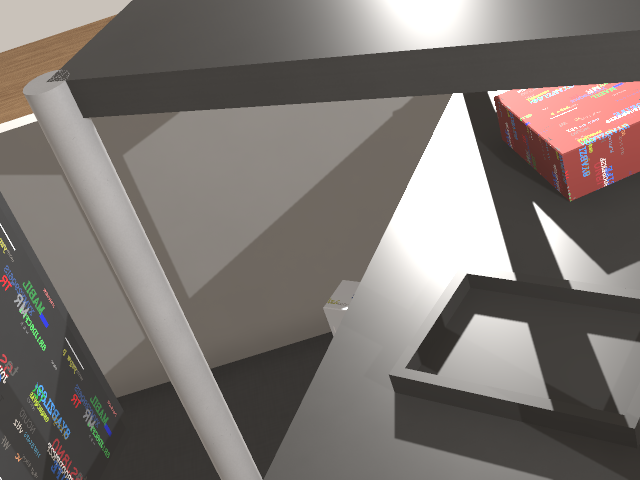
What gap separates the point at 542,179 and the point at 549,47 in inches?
16.05

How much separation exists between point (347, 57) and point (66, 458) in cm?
57.8

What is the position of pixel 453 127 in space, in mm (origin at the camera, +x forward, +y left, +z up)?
(801, -107, 90)

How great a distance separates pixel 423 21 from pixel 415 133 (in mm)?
622

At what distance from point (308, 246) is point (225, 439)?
0.524 m

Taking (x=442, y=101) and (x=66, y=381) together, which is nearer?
(x=66, y=381)

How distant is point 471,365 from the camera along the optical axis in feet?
1.897

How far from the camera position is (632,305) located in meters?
0.572

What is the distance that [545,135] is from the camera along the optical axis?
0.682 m

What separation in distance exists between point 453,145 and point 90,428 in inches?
15.25

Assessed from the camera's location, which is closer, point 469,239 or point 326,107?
point 469,239

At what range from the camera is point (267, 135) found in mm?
945

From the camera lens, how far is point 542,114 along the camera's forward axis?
0.705 metres

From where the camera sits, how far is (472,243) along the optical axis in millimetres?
674

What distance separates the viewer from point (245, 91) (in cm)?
36.6

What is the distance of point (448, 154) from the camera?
77.1cm

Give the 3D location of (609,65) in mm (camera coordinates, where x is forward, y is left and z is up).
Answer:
(309, -89, 54)

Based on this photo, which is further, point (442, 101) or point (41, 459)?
point (442, 101)

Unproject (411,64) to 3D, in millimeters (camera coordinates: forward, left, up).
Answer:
(334, -31, 58)

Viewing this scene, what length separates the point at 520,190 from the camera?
2.320 ft

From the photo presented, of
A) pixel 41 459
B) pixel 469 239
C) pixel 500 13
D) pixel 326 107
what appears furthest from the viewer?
pixel 326 107

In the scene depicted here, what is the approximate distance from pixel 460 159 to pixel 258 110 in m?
0.243

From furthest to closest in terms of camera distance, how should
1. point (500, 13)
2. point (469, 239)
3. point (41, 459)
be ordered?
point (41, 459), point (469, 239), point (500, 13)
